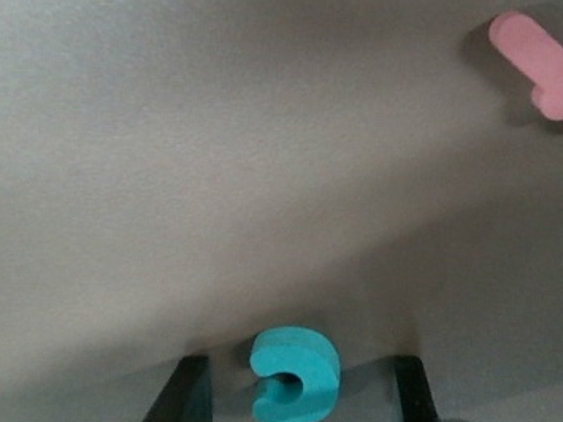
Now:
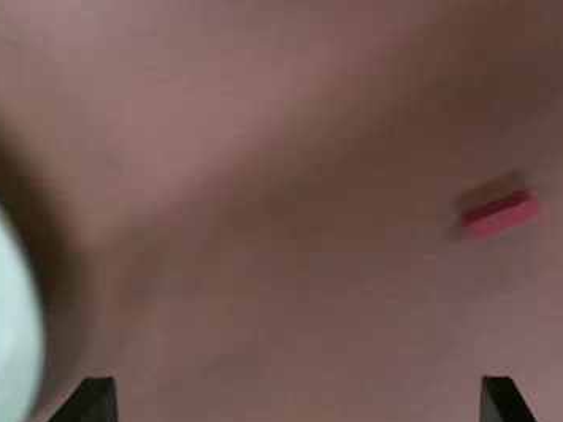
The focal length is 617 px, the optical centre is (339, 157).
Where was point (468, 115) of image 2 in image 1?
[437, 386]
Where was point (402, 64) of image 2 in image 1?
[355, 306]
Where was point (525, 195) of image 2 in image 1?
out of view
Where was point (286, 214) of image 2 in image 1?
out of view
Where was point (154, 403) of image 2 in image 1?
out of view
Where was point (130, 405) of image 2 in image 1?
out of view
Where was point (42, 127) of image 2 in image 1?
out of view
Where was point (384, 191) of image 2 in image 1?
out of view
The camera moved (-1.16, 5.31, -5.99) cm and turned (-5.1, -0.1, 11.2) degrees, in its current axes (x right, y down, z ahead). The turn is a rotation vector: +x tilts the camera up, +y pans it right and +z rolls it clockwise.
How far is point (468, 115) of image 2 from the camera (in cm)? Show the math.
Same point in image 1: (437, 386)
Lens distortion: small
With the camera's turn undone = (437, 386) rotated by (5.1, 0.1, -11.2) degrees = (472, 303)
Shift in y = 303 - 115 = 188 px
Pixels from centre = 303 - 157 = 146 px
Depth = (focal length × move down - pixels from centre × move ahead) / shift = (617 × 5.31 - 146 × (-5.99)) / 188 = (3276.27 - (-874.54)) / 188 = 4150.81 / 188 = 22.1 cm
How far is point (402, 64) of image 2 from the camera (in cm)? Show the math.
Same point in image 1: (355, 306)
Lens distortion: small
With the camera's turn undone = (355, 306) rotated by (5.1, 0.1, -11.2) degrees = (379, 243)
Shift in y = 243 - 64 = 179 px
Pixels from centre = 243 - 157 = 86 px
Depth = (focal length × move down - pixels from centre × move ahead) / shift = (617 × 5.31 - 86 × (-5.99)) / 179 = (3276.27 - (-515.14)) / 179 = 3791.41 / 179 = 21.2 cm
